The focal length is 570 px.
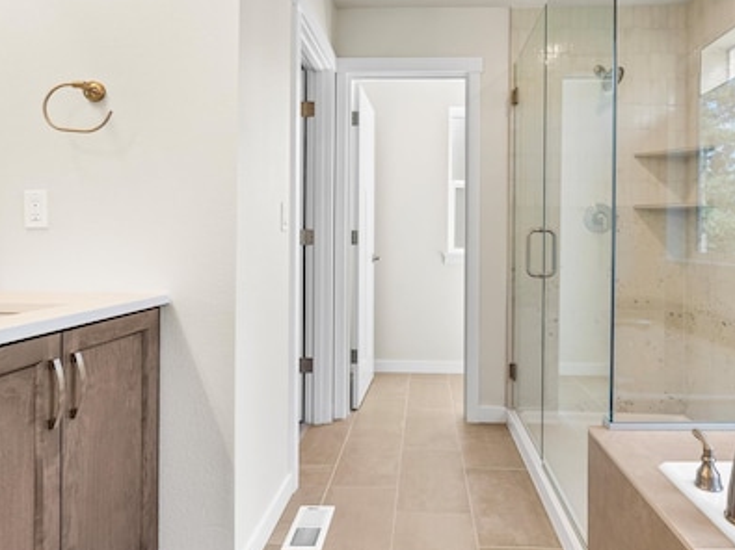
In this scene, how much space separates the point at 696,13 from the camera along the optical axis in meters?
2.22

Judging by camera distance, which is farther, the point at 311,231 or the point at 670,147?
the point at 311,231

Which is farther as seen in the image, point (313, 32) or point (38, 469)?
point (313, 32)

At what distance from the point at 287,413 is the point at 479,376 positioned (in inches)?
53.3

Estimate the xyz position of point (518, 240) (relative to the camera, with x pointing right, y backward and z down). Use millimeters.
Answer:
(824, -3040, -191)

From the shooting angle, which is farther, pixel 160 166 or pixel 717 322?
pixel 717 322

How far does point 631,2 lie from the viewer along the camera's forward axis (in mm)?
1975

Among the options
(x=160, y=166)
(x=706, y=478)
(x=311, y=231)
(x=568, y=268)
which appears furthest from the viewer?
(x=311, y=231)

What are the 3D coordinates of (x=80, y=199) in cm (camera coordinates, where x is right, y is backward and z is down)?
(-83, -173, -23)

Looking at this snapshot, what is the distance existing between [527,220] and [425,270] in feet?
5.82

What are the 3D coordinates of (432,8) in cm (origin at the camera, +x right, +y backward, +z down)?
(38, -317, -155)

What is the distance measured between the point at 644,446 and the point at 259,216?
1.30 m

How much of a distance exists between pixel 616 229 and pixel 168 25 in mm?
1566

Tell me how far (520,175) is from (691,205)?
924 mm

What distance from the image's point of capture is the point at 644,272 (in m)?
2.16

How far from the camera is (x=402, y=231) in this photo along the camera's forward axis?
455 cm

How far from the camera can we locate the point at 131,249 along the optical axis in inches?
67.4

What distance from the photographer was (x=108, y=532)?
4.88ft

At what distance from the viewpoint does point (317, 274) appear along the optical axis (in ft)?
10.3

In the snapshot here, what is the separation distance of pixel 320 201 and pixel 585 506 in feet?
6.47

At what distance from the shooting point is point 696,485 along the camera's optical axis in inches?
46.1

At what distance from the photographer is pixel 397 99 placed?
443 centimetres

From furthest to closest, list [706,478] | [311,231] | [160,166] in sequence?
[311,231] > [160,166] > [706,478]
